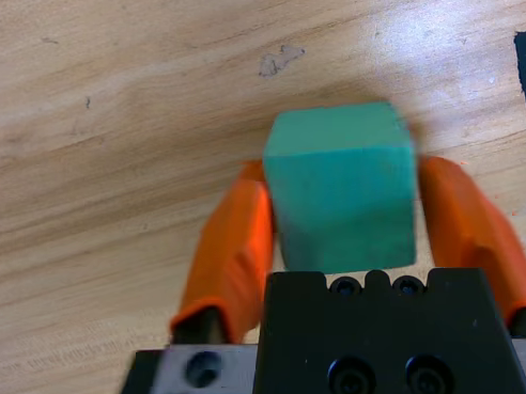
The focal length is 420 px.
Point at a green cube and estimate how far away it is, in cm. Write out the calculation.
Location: (339, 162)
Edges: (271, 195), (415, 181)
Size in the image = √((415 - 271)² + (195 - 181)²) = 145 px
Real size ≈ 3.9 cm
Distance from the camera = focal length · real size / size in the image = 420 · 3.9 / 145 = 11.3 cm
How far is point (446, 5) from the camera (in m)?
0.135
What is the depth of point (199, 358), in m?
0.073
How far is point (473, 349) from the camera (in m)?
0.064
